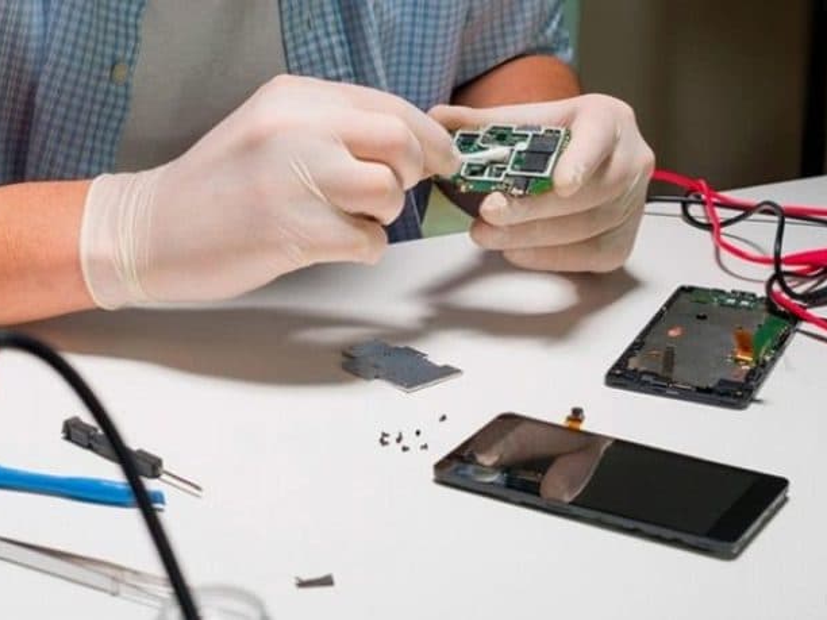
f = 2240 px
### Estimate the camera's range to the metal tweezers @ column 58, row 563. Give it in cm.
81.8 cm

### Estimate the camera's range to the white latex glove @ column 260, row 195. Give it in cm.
95.3 cm

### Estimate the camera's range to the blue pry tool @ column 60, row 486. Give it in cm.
86.3 cm

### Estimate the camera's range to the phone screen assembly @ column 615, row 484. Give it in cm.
86.5 cm

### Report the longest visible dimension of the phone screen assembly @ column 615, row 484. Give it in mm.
130 mm

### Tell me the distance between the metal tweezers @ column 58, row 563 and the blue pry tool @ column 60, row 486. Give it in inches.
2.0 in

